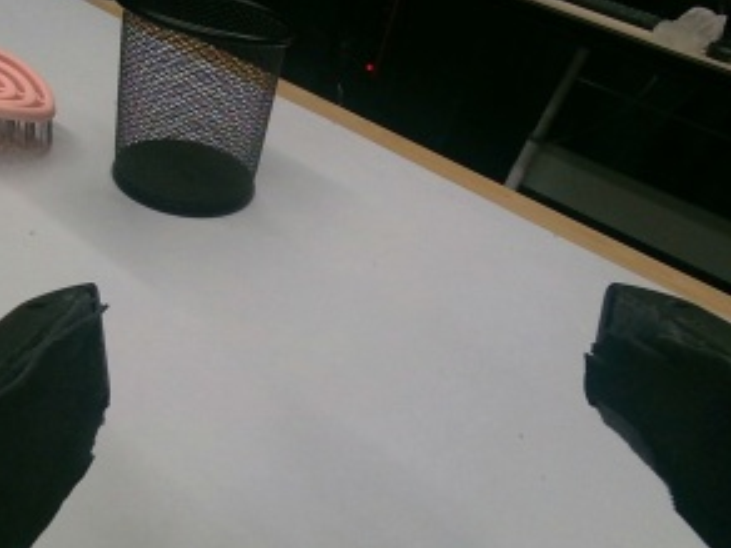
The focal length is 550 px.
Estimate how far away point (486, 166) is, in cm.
166.6
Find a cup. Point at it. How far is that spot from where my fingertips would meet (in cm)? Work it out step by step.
Where the fingertips would meet: at (344, 302), depth ≈ 11.2 cm
Cup: at (204, 41), depth ≈ 23.9 cm
Forward = object depth - fingertip depth = 23.9 - 11.2 = 12.7 cm
Right of the fingertips ≈ -5.2 cm
Down from the fingertips ≈ -10.8 cm
Straight-line distance = √(forward² + right² + down²) = √(12.7² + (-5.2)² + (-10.8)²) = 17.5 cm
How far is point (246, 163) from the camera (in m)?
0.30
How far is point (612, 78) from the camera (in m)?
1.47
